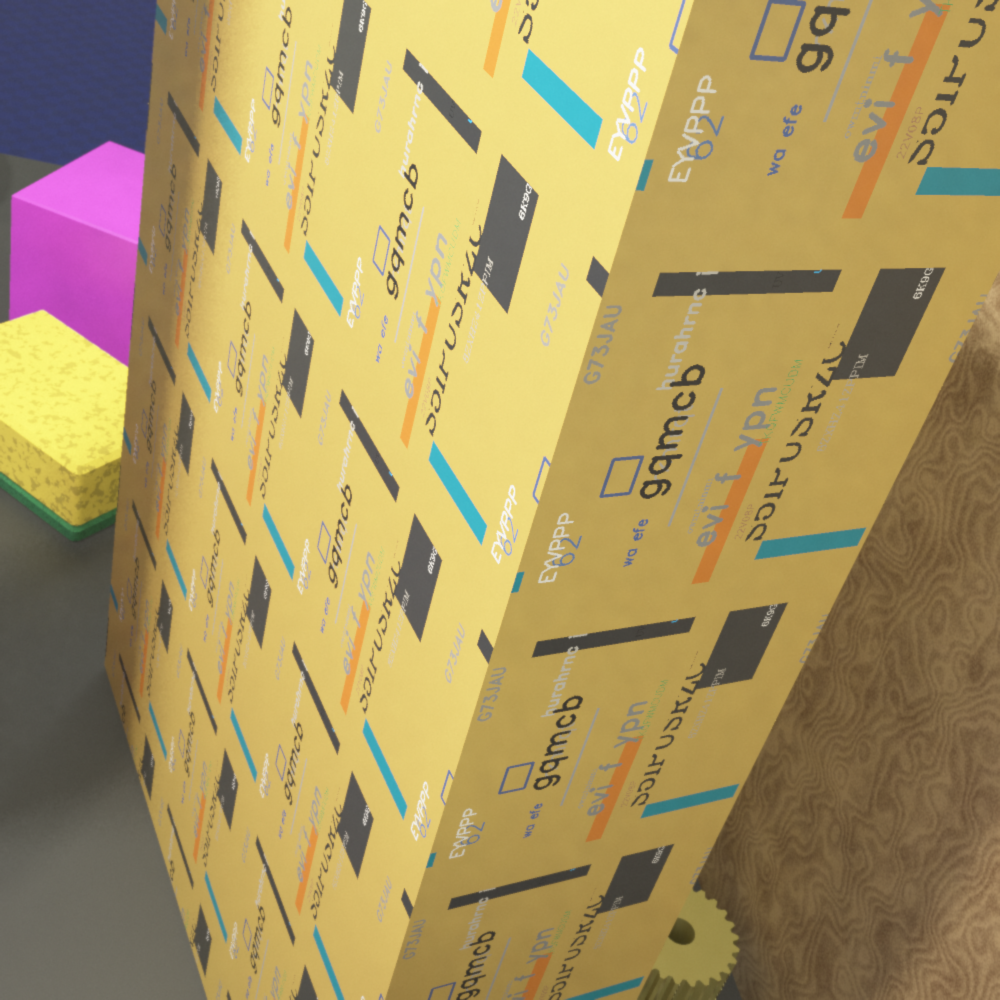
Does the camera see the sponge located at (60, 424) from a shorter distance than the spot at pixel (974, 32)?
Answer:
no
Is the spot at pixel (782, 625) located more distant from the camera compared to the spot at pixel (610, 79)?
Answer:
yes
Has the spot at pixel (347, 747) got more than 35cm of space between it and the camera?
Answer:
no
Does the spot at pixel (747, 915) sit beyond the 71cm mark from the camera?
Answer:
no
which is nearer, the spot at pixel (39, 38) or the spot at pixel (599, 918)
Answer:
spot at pixel (599, 918)
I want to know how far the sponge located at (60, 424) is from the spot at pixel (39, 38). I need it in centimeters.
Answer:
216.3
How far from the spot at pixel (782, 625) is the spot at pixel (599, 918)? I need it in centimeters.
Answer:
7.2
